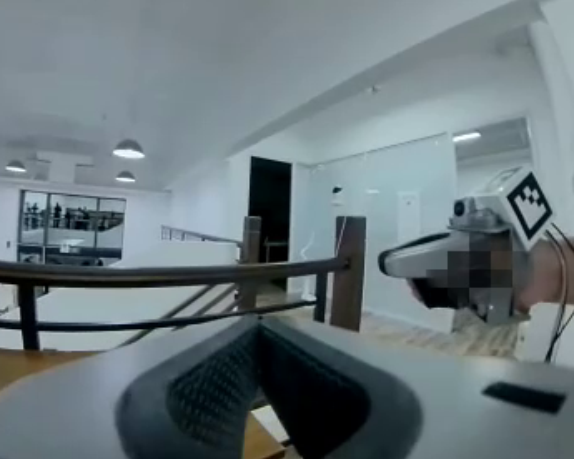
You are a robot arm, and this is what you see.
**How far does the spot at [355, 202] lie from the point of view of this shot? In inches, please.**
Estimated at 158.4in.

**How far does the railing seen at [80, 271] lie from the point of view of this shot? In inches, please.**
Estimated at 28.9in.

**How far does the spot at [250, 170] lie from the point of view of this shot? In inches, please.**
Estimated at 158.4in.

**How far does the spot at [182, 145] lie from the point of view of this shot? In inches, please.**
Estimated at 193.0in.

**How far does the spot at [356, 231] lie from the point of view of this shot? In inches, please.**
Estimated at 64.3in.

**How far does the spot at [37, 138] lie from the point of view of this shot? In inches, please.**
Estimated at 167.1in.

